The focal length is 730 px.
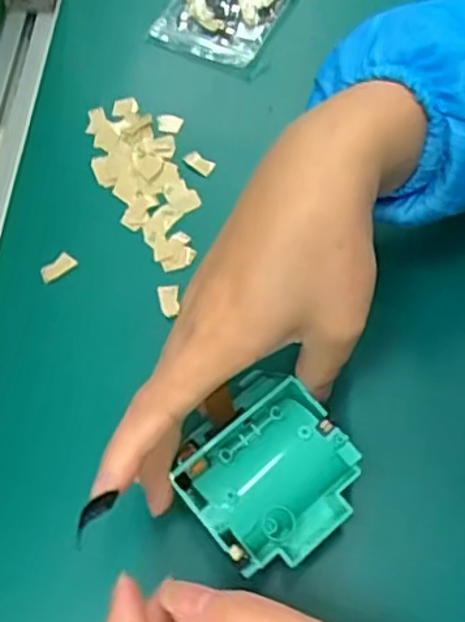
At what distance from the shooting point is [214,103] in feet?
1.566

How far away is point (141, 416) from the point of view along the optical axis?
27.9 cm

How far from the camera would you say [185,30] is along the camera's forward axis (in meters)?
0.494

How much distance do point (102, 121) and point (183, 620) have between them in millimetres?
316

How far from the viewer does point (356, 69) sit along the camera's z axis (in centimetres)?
33.0

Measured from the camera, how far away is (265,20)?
1.591ft

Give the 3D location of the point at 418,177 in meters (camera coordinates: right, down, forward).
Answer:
(0.085, -0.061, 0.330)

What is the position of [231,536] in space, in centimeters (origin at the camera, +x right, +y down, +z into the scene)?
(0.0, 9.5, 31.2)

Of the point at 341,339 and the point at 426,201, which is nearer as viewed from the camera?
the point at 341,339

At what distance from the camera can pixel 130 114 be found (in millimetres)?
463

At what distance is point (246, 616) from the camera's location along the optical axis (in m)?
0.243

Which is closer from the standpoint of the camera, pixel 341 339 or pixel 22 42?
pixel 341 339

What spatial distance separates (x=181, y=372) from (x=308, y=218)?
3.04 inches

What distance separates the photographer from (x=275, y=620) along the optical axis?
24.1cm

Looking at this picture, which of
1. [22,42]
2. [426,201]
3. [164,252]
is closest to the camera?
[426,201]

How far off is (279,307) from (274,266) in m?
0.016

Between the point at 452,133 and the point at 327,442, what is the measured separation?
14.5cm

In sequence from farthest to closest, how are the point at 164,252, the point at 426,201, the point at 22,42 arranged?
1. the point at 22,42
2. the point at 164,252
3. the point at 426,201

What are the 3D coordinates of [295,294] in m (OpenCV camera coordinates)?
(0.025, -0.007, 0.285)

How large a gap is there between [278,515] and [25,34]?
1.249ft

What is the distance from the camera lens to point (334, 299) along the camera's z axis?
0.940 feet

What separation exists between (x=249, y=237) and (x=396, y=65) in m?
0.103
